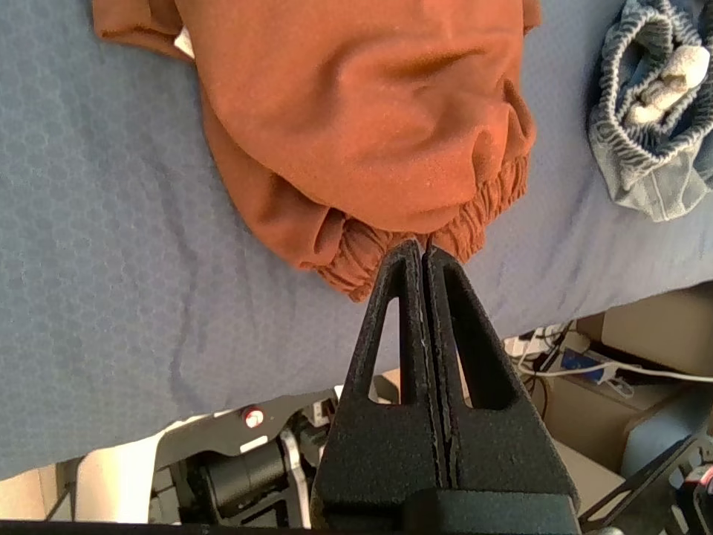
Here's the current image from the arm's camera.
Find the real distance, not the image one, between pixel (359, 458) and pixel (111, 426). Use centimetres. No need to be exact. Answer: 25 centimetres.
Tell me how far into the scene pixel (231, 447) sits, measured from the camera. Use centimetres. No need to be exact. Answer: 71 centimetres.
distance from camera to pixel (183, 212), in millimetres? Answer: 247 millimetres.
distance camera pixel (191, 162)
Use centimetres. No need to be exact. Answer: 24 centimetres.
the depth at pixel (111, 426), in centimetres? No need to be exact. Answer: 27 centimetres.
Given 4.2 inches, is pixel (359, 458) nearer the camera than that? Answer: Yes.
